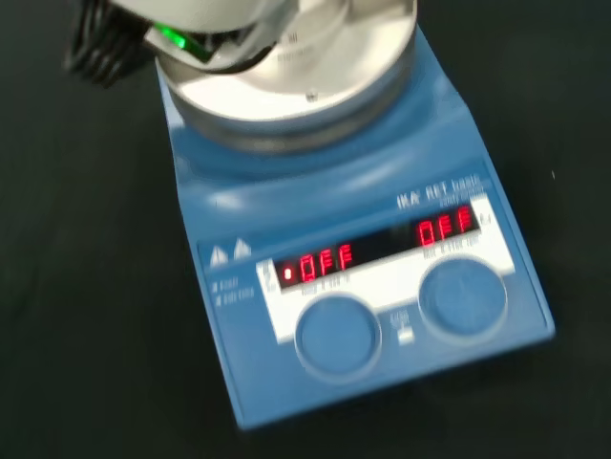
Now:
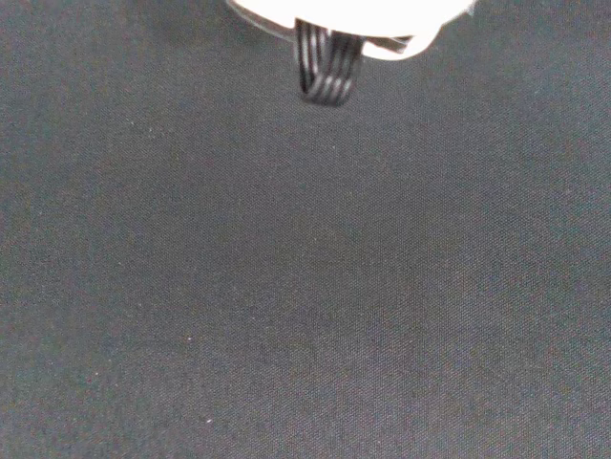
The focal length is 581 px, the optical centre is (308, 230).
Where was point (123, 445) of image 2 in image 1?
out of view
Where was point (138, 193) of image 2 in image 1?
out of view
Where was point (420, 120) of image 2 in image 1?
out of view
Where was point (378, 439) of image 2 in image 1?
out of view
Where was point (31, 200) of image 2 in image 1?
out of view
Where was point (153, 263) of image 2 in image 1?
out of view
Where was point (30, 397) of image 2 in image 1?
out of view
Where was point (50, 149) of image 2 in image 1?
out of view
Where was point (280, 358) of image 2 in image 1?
out of view
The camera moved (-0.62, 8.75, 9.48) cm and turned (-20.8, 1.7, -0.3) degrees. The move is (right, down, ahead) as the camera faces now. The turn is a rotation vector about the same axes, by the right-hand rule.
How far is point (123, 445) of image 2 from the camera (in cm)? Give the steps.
Same point in image 1: out of view, so can't triangulate
Depth by eye: about 20.1 cm
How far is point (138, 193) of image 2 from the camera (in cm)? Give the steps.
Same point in image 1: out of view, so can't triangulate
Depth by eye: about 21.3 cm
